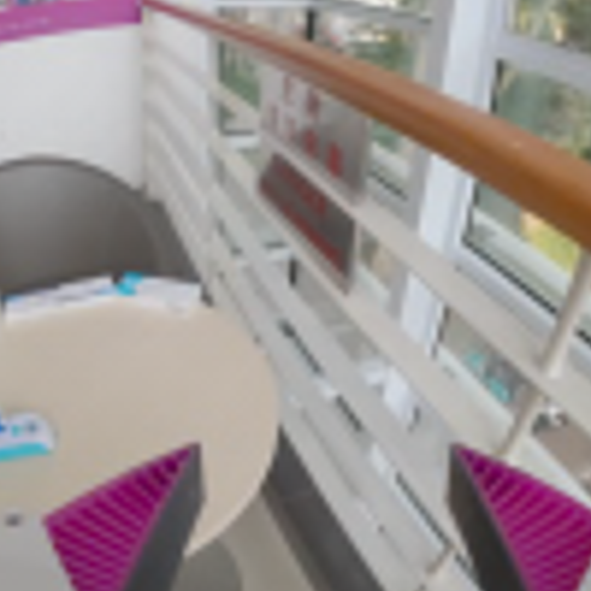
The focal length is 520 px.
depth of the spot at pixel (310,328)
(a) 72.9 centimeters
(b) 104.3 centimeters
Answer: (b) 104.3 centimeters
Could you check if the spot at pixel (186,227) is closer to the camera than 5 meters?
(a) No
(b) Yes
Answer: (b) Yes
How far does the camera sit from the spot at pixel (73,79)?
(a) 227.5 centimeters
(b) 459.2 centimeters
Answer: (a) 227.5 centimeters
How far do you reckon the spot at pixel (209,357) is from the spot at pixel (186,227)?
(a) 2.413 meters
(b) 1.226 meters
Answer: (b) 1.226 meters
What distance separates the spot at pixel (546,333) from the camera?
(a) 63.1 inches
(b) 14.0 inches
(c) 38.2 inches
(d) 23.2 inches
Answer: (a) 63.1 inches
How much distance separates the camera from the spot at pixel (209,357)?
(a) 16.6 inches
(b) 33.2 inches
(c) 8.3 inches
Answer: (b) 33.2 inches
